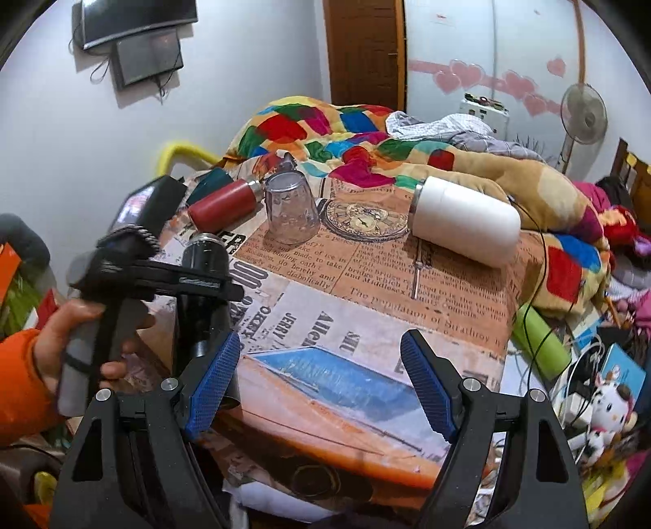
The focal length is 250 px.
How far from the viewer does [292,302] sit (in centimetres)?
28.2

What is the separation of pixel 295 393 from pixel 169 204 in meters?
0.197

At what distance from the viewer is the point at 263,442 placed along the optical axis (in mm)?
265

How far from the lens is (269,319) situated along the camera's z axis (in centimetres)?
27.1

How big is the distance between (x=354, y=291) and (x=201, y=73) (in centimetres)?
167.8

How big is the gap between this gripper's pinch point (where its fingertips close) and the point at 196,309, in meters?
0.112

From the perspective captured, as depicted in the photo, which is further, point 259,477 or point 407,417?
point 259,477

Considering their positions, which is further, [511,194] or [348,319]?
[511,194]

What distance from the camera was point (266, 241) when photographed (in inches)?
14.03

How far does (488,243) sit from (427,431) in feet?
0.682

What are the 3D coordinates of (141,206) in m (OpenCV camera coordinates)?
(-0.141, -0.050, 0.162)

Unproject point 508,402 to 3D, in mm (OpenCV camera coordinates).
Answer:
(67, 46, 59)

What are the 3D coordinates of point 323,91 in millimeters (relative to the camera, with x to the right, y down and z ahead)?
(68, -2088, 2417)

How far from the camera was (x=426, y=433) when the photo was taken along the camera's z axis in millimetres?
171

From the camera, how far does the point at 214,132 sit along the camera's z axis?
1.410 metres

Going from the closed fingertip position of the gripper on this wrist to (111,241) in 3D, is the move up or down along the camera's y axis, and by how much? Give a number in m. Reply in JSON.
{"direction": "up", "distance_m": 0.056}

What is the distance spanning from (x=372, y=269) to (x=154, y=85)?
1.491m

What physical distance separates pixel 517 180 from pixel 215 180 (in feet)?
2.232

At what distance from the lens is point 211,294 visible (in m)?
0.188

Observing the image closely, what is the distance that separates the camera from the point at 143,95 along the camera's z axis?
842mm

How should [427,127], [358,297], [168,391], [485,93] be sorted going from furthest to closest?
[485,93] → [427,127] → [358,297] → [168,391]

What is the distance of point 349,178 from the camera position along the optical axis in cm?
60.5

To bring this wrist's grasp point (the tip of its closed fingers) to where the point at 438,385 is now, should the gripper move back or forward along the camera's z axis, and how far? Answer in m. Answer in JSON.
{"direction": "back", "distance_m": 0.053}

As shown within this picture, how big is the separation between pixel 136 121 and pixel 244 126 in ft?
2.260

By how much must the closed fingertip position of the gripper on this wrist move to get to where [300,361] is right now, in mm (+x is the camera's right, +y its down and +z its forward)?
(-18, 53, 106)

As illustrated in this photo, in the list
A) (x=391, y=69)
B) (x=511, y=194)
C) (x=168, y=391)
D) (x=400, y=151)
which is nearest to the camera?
(x=168, y=391)

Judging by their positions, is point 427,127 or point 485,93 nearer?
point 427,127
